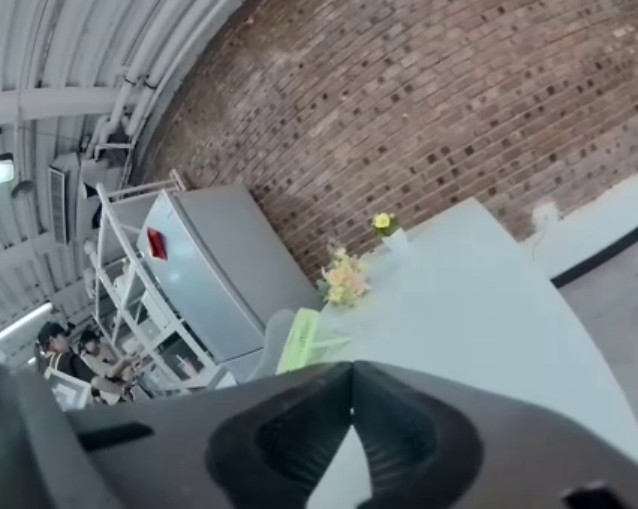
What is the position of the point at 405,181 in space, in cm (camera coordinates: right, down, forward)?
(43.8, -37.8, 107.1)

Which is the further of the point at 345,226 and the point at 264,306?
the point at 345,226

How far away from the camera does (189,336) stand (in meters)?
1.232

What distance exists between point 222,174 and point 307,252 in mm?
836

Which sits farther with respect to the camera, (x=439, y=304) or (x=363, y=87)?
(x=363, y=87)

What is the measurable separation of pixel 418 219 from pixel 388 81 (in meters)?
0.733

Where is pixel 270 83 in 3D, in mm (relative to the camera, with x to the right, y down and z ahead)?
(-320, -1013, 1156)

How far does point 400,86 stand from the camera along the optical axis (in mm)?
900

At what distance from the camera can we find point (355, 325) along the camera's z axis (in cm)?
52.2

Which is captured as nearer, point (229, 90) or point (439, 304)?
point (439, 304)

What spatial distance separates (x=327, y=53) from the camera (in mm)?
970

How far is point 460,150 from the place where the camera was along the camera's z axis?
0.897 meters

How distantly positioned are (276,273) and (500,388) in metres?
1.186

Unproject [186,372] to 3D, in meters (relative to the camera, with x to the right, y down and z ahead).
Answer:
(-1.088, 0.934, 1.616)

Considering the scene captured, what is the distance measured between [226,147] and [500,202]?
1.710 meters

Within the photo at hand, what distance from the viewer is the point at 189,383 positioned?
162.3cm

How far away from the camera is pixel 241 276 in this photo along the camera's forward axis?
1.076 m

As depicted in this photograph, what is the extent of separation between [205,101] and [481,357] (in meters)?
1.967

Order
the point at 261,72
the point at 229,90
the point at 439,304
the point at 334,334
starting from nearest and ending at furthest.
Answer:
the point at 439,304 < the point at 334,334 < the point at 261,72 < the point at 229,90

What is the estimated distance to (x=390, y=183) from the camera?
3.628ft

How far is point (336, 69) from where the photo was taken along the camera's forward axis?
990 millimetres

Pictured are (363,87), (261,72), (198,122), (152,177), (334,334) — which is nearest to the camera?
(334,334)

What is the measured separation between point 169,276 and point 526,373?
55.04 inches
